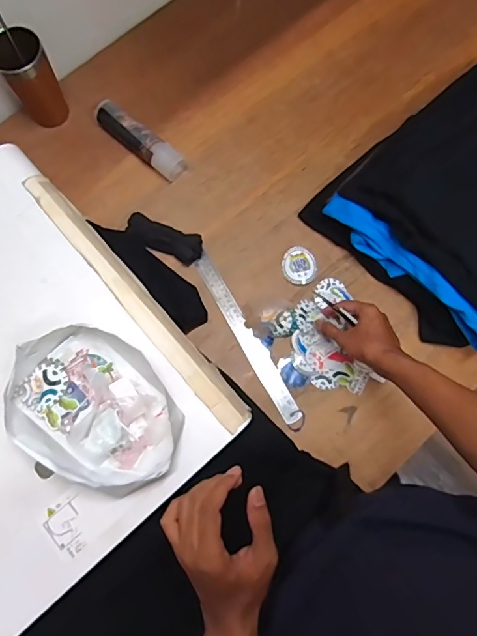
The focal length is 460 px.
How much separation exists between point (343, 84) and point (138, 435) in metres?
0.721

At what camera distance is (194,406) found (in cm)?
55.2

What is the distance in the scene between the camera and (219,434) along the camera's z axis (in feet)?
1.789

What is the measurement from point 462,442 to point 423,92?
2.090 ft

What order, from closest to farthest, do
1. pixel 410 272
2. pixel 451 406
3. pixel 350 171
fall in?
pixel 451 406 → pixel 410 272 → pixel 350 171

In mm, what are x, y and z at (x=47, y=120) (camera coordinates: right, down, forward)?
(-346, -357, 829)

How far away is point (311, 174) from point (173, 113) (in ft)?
0.935

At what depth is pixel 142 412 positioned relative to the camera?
1.771ft

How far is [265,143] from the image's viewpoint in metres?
0.823

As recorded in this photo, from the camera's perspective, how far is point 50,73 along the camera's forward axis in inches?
29.58

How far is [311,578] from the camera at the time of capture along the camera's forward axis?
1.466ft

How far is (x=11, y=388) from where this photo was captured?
1.731ft

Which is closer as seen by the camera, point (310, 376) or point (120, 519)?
point (120, 519)

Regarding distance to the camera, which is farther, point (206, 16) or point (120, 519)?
point (206, 16)

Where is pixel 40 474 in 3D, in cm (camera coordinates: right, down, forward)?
(-22.7, 17.9, 52.7)

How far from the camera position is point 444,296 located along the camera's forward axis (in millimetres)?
680

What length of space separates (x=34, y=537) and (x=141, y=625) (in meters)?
0.321

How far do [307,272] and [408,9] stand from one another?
0.561m

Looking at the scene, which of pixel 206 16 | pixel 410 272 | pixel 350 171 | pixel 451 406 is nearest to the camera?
pixel 451 406

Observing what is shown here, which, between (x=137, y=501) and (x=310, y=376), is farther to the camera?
(x=310, y=376)

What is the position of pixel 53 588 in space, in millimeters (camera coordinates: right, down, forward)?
(-204, 298, 506)

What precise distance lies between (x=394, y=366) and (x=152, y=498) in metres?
0.333

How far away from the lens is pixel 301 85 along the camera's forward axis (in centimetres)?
85.1
